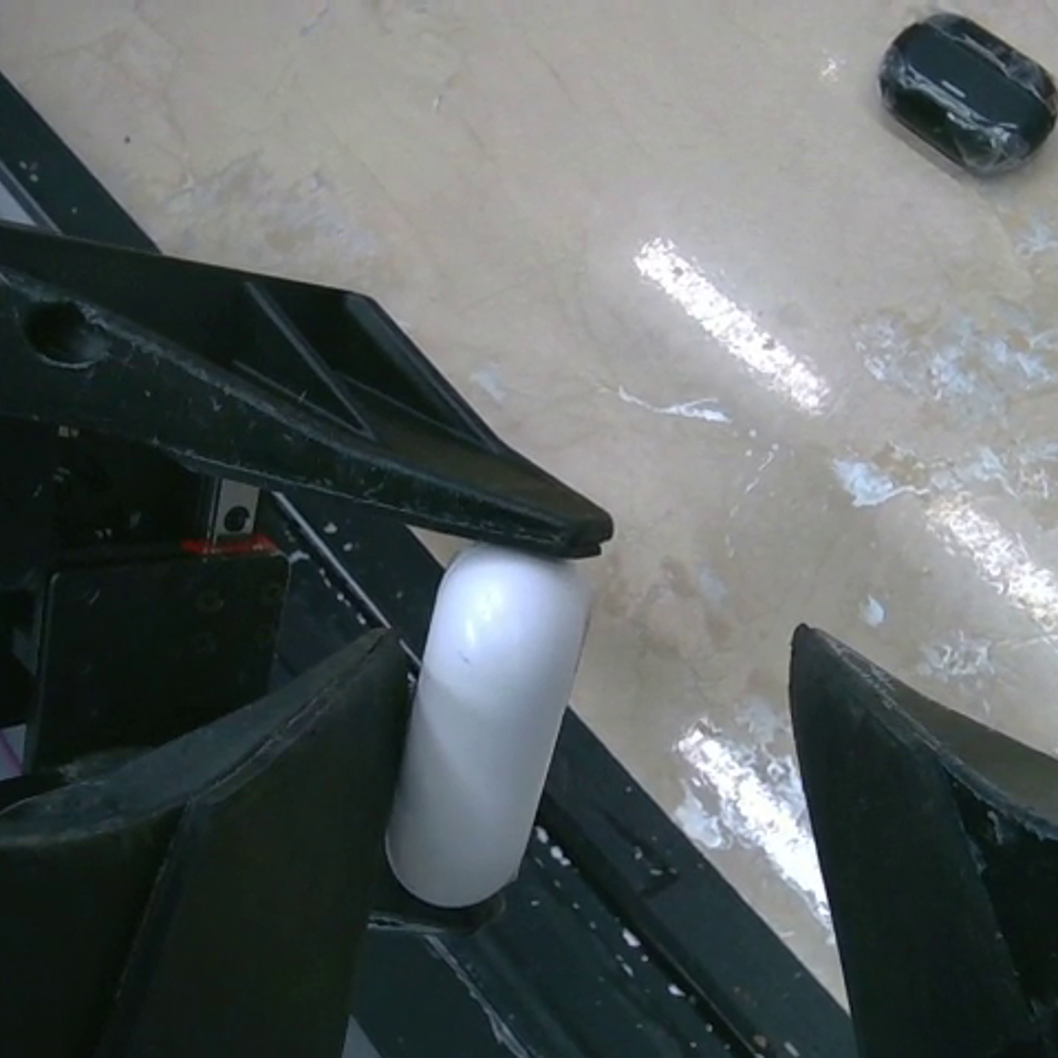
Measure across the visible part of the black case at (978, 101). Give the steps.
Actual span ≈ 6.5 cm
Edges: (893, 44), (1043, 144)
Apparent span = sqrt((1043 - 893)^2 + (144 - 44)^2) = 180 px
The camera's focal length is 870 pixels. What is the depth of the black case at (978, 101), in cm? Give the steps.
Distance = focal length * actual span / apparent span = 870 * 6.5 / 180 = 31.4 cm
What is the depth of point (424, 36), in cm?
40.1
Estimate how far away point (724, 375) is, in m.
0.340
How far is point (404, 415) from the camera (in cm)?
15.2
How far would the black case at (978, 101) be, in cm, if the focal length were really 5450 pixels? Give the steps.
Distance = focal length * actual span / apparent span = 5450 * 6.5 / 180 = 196.8 cm
